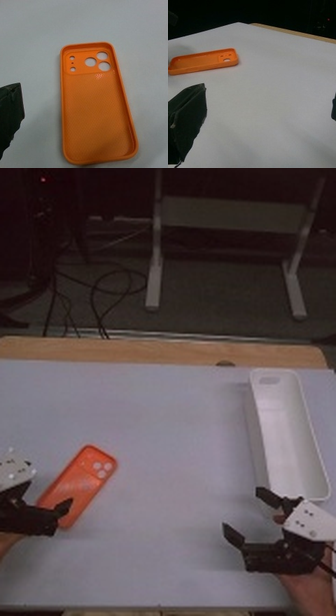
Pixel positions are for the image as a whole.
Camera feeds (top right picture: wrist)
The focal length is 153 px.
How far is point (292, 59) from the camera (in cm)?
35.1
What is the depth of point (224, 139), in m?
0.186
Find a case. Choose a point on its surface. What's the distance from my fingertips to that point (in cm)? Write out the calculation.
Where the fingertips would meet: at (265, 92), depth ≈ 11.2 cm
Case: at (203, 60), depth ≈ 36.5 cm
Forward = object depth − fingertip depth = 36.5 − 11.2 = 25.3 cm
Right of the fingertips ≈ -13.0 cm
Down from the fingertips ≈ -6.2 cm
Distance = √(forward² + right² + down²) = √(25.3² + (-13.0)² + (-6.2)²) = 29.1 cm
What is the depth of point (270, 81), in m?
0.282
